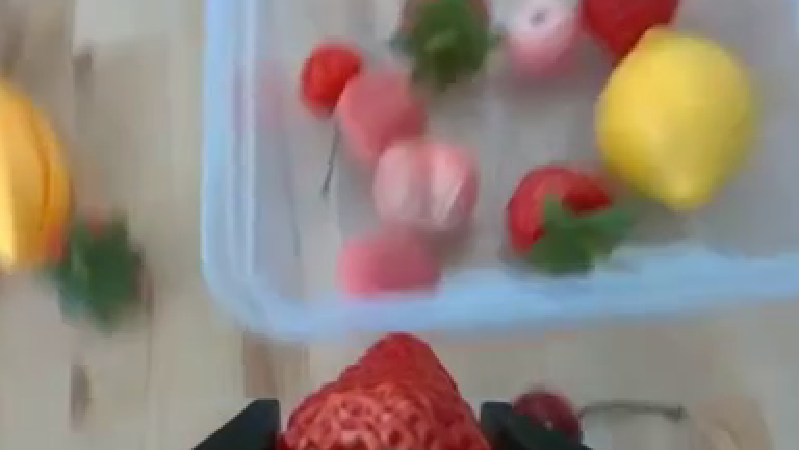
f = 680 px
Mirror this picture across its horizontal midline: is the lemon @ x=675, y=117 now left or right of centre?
right

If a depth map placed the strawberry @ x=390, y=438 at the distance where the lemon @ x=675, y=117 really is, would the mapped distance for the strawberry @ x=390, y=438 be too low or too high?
too high

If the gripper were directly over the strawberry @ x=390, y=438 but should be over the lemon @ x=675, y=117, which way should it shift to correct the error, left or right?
right

